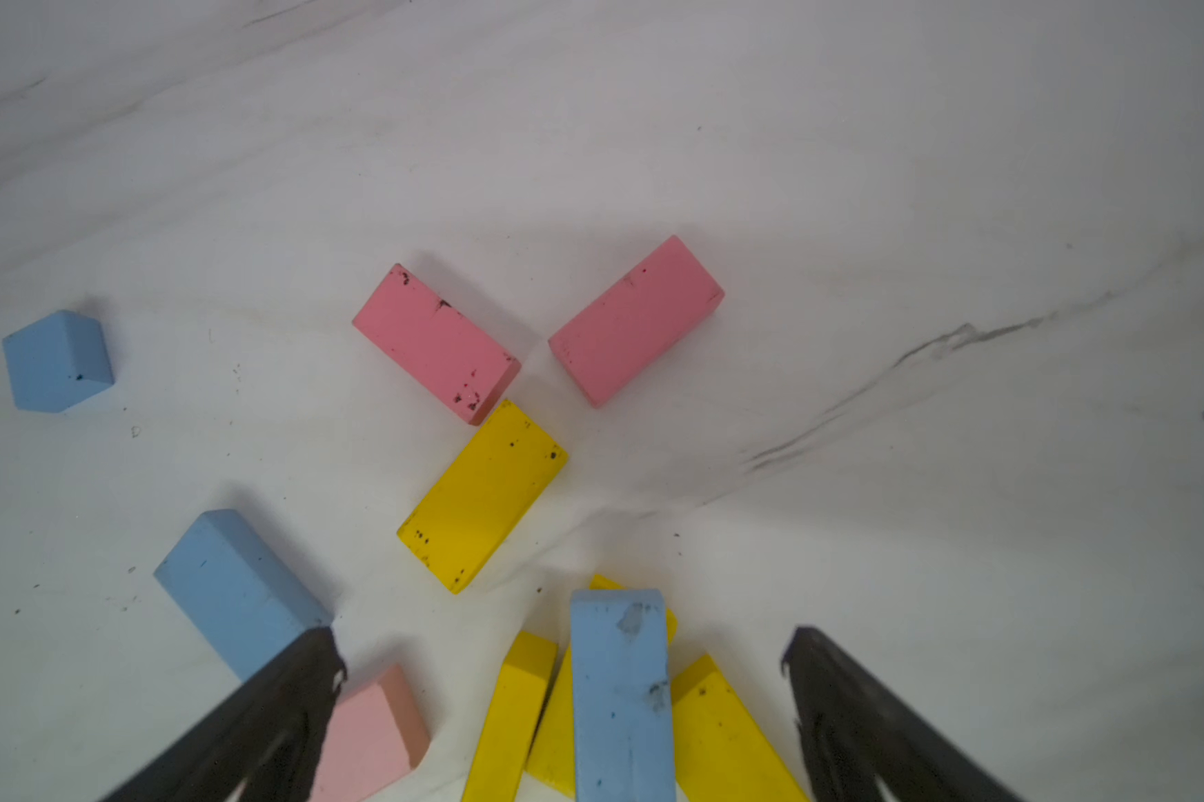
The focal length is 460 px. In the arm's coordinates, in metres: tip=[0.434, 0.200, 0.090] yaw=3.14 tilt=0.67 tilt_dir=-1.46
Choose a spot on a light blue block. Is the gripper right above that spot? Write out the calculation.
Light blue block: at (59, 369)
Where the gripper would land: (573, 607)
Offset right in the image: about -0.209 m
Offset up in the image: about 0.077 m
Image right, in the arm's axes = (cos(yaw), sin(yaw)) = (cos(3.14), sin(3.14)) = (-1.000, 0.002)
Image up, in the arm's axes = (-sin(yaw), cos(yaw)) = (-0.002, -1.000)
Move = offset right * image right + offset up * image up = -0.209 * (-1.000, 0.002) + 0.077 * (-0.002, -1.000) = (0.209, -0.077) m
New position = tip + move = (0.434, 0.200) + (0.209, -0.077) = (0.643, 0.123) m
Length of the move = sqrt(0.209^2 + (-0.077)^2) = 0.223 m
Lined up (within 0.02 m)? 0.223 >= 0.02, so no
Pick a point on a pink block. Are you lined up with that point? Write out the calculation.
Pink block: at (428, 337)
Where the gripper would land: (573, 607)
Offset right in the image: about -0.056 m
Offset up in the image: about 0.086 m
Image right, in the arm's axes = (cos(yaw), sin(yaw)) = (cos(3.14), sin(3.14)) = (-1.000, 0.002)
Image up, in the arm's axes = (-sin(yaw), cos(yaw)) = (-0.002, -1.000)
Move = offset right * image right + offset up * image up = -0.056 * (-1.000, 0.002) + 0.086 * (-0.002, -1.000) = (0.056, -0.086) m
New position = tip + move = (0.434, 0.200) + (0.056, -0.086) = (0.490, 0.114) m
Length of the move = sqrt(0.056^2 + (-0.086)^2) = 0.103 m
Lined up (within 0.02 m)? 0.103 >= 0.02, so no
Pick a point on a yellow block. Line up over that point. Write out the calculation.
Yellow block: at (510, 460)
Where the gripper would land: (573, 607)
Offset right in the image: about -0.023 m
Offset up in the image: about 0.043 m
Image right, in the arm's axes = (cos(yaw), sin(yaw)) = (cos(3.14), sin(3.14)) = (-1.000, 0.002)
Image up, in the arm's axes = (-sin(yaw), cos(yaw)) = (-0.002, -1.000)
Move = offset right * image right + offset up * image up = -0.023 * (-1.000, 0.002) + 0.043 * (-0.002, -1.000) = (0.023, -0.043) m
New position = tip + move = (0.434, 0.200) + (0.023, -0.043) = (0.457, 0.157) m
Length of the move = sqrt(0.023^2 + (-0.043)^2) = 0.049 m
Lined up to begin with (within 0.02 m)? 0.049 >= 0.02, so no
